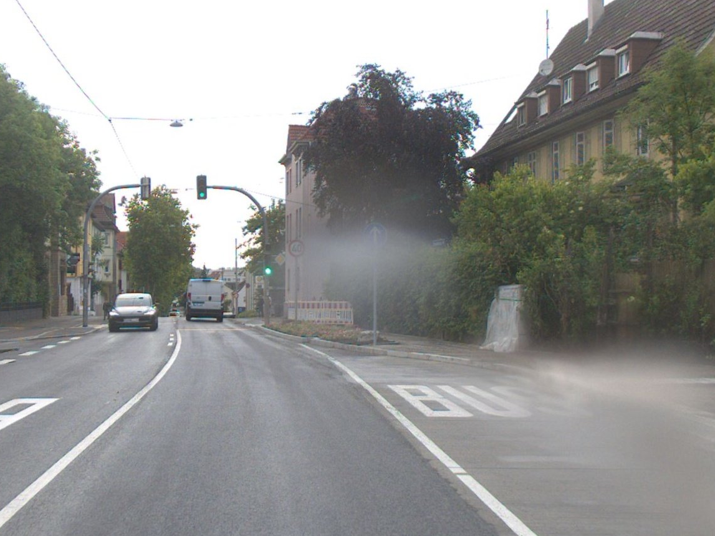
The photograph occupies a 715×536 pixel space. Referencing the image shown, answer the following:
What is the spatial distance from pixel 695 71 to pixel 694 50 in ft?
20.6

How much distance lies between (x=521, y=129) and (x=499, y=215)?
67.9ft

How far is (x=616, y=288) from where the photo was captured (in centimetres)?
2123

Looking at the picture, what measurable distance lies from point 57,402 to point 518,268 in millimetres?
14439

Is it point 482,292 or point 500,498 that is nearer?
point 500,498

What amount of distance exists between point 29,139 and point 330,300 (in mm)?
16573

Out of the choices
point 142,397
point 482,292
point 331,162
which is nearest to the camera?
point 142,397

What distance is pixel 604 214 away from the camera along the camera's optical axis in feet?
81.8

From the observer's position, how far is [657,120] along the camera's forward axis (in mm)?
25461

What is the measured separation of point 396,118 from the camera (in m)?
44.8

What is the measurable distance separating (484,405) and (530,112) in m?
33.2

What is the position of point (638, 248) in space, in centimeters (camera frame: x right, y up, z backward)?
(574, 38, -2118)

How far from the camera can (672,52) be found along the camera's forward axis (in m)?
25.9

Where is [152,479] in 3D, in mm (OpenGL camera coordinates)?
(-1644, -1621, -7973)

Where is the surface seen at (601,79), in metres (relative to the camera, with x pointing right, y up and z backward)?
(8.82, 6.52, -37.44)

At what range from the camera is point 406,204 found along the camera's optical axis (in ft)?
139

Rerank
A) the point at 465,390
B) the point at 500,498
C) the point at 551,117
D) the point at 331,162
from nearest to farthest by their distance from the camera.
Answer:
the point at 500,498 → the point at 465,390 → the point at 551,117 → the point at 331,162

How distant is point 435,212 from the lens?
45.0 meters

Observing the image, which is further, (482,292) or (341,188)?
(341,188)

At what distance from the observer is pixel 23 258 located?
5302 cm

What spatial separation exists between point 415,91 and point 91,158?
22547 millimetres

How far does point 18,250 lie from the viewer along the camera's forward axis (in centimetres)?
4848

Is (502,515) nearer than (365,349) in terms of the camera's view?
Yes
